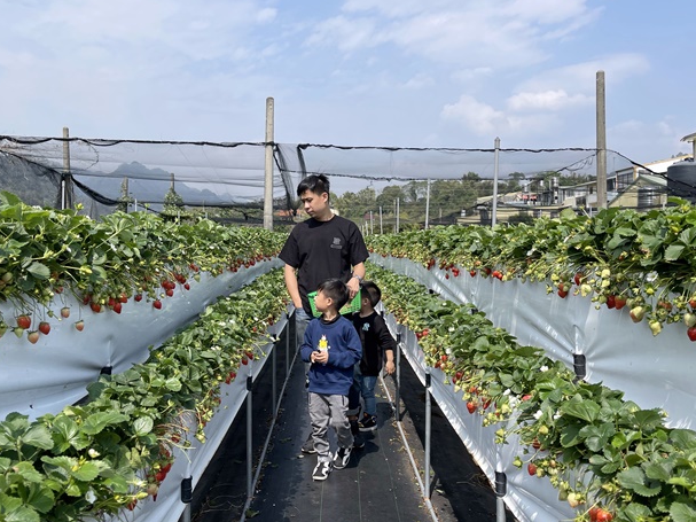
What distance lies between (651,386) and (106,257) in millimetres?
2592

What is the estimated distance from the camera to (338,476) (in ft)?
15.3

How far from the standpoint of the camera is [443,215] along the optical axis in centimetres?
2169

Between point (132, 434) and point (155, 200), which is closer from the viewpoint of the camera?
point (132, 434)

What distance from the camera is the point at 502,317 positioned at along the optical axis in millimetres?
4808

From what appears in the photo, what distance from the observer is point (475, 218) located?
695 inches

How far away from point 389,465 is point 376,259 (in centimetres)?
1072

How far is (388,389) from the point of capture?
7.69 m

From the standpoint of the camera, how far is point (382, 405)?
272 inches

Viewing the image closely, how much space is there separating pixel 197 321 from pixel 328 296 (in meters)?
1.00

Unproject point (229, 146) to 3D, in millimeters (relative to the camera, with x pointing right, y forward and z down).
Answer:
(-1964, 9671, -1905)

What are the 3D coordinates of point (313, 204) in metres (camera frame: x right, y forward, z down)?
(-0.26, 4.45, -0.43)

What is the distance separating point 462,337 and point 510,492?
1.17 metres

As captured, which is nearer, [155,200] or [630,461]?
[630,461]

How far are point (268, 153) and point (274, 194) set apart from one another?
2.72 m

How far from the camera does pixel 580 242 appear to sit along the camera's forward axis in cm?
311

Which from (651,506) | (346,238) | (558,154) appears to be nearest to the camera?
(651,506)

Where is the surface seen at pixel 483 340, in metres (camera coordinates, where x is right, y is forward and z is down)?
(0.77, 3.44, 0.45)

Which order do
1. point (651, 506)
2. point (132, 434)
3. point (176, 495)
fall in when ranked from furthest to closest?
1. point (176, 495)
2. point (132, 434)
3. point (651, 506)

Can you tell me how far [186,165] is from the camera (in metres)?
10.2

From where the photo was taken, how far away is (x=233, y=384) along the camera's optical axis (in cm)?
384

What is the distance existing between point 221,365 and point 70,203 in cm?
767

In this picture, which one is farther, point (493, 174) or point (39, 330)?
point (493, 174)
